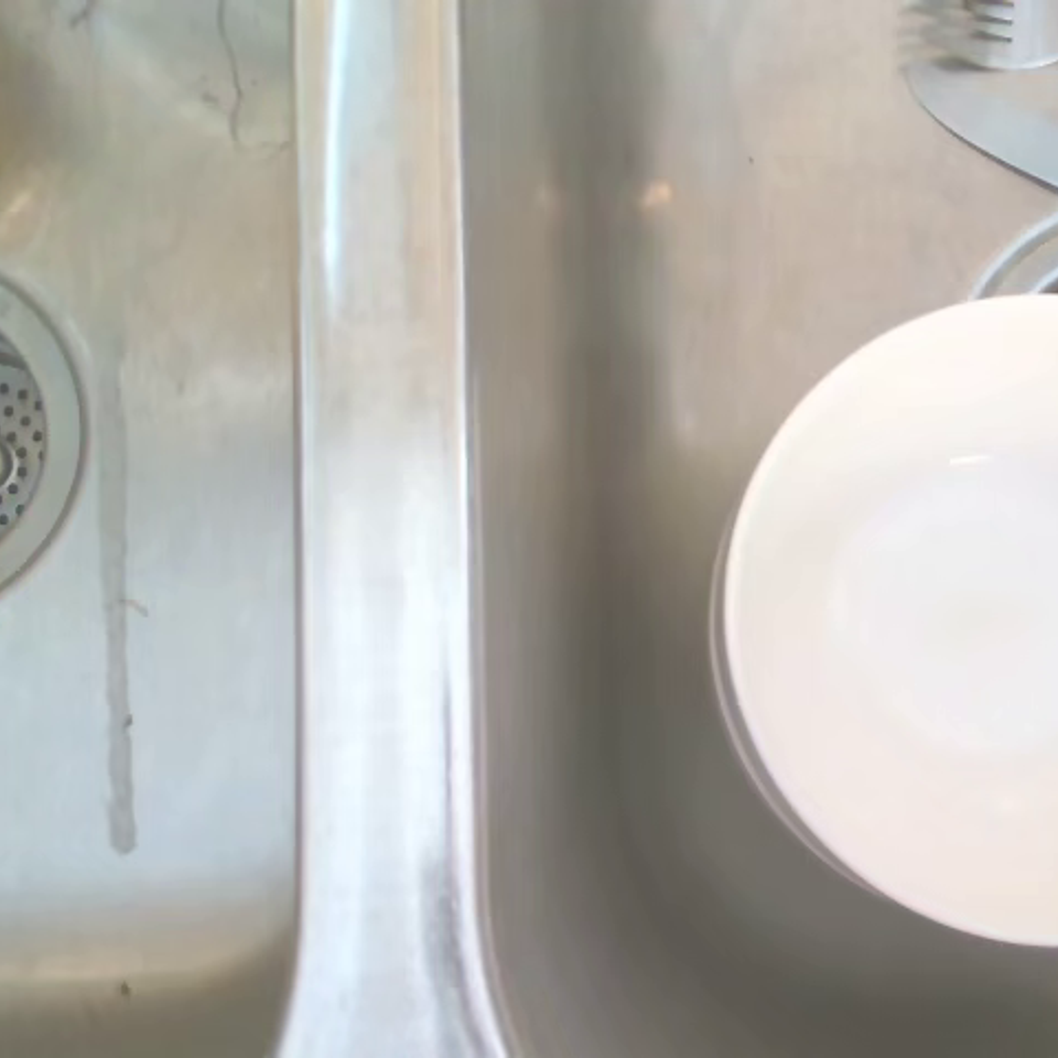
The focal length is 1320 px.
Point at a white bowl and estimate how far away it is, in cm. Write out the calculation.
Pixel: (1045, 600)
Opposite edges: (1043, 298), (1043, 944)
Apparent size = 944 − 298 = 646 px
Actual size ≈ 15.3 cm
Distance from the camera = focal length × actual size ÷ apparent size = 1320 × 15.3 ÷ 646 = 31.3 cm
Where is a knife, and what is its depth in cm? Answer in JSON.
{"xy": [1026, 142], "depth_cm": 42.9}
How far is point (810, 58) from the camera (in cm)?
43.0
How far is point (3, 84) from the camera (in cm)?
42.9
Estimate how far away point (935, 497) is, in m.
0.340
